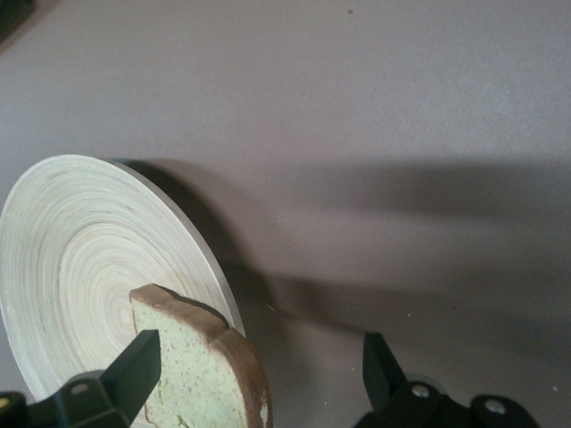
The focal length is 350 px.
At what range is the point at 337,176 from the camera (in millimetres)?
219

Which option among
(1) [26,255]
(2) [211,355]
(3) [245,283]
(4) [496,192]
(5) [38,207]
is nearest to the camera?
(4) [496,192]

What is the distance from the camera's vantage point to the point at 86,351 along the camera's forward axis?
0.352 meters

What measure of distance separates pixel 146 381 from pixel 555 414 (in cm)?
21.4

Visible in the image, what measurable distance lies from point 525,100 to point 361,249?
0.386 ft

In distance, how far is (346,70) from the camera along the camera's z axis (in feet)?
0.675

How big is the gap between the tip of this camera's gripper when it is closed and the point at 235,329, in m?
0.058

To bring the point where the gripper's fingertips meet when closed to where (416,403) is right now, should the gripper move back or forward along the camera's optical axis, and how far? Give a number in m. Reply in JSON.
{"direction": "back", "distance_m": 0.065}

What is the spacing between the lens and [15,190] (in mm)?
305

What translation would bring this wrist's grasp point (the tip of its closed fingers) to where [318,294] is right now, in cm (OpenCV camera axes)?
(3.2, -0.5, 7.6)

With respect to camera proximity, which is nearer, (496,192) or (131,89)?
(496,192)

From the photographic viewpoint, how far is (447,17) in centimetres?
17.9

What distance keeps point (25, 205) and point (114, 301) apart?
0.391ft

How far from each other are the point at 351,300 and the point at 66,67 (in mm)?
320

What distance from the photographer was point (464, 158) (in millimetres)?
187

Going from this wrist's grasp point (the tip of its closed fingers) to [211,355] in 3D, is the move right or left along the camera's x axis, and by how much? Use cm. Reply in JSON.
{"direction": "left", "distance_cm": 3.5}

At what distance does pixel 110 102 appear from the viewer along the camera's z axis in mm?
294

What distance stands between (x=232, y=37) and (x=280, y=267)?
0.537 ft

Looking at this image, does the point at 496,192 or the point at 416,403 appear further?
the point at 496,192

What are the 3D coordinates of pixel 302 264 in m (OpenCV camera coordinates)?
(0.010, 0.034, 0.241)

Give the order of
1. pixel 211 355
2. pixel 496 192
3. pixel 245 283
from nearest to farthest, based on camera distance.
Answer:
1. pixel 496 192
2. pixel 211 355
3. pixel 245 283

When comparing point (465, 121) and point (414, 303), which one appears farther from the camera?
point (414, 303)

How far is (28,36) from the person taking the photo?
325 millimetres

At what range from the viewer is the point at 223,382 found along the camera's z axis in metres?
0.202

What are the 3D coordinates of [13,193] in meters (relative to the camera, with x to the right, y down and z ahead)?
(-0.246, -0.019, 0.308)

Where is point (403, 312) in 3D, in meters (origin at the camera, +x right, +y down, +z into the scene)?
(0.073, 0.061, 0.216)

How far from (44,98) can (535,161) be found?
1.327 ft
